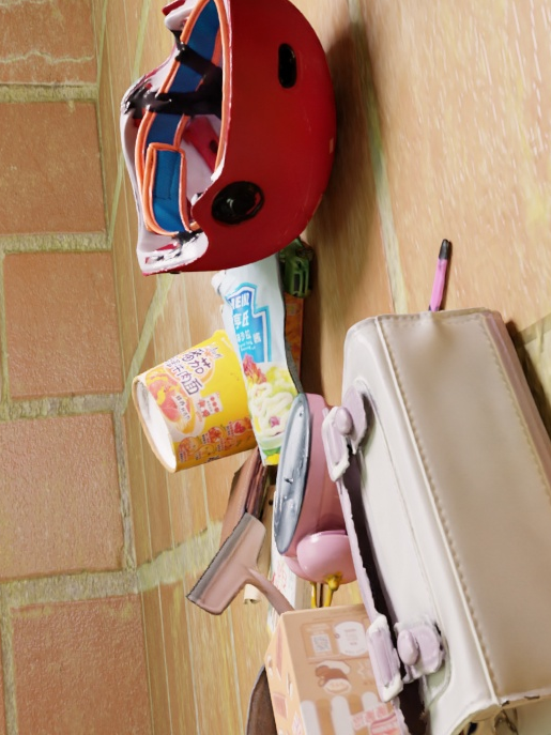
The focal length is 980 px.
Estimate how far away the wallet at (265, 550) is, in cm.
100.3
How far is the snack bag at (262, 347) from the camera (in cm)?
86.8
